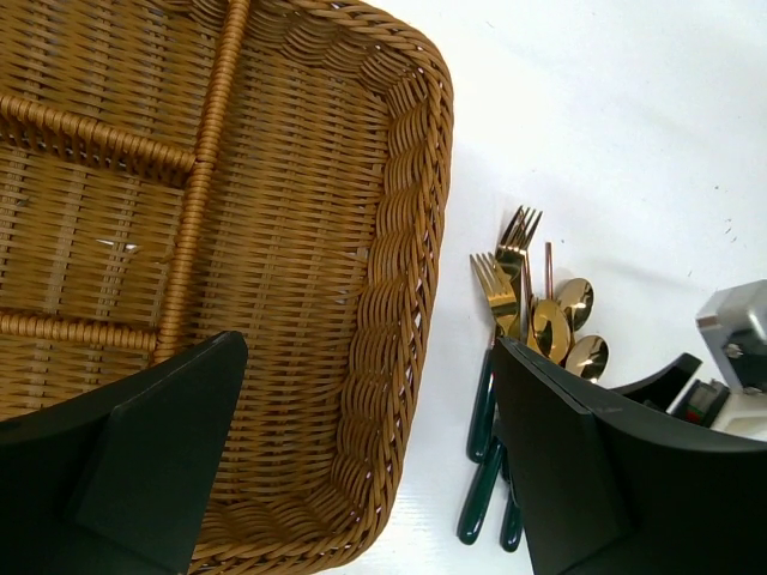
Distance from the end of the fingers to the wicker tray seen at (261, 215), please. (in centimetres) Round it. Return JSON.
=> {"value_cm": 16}
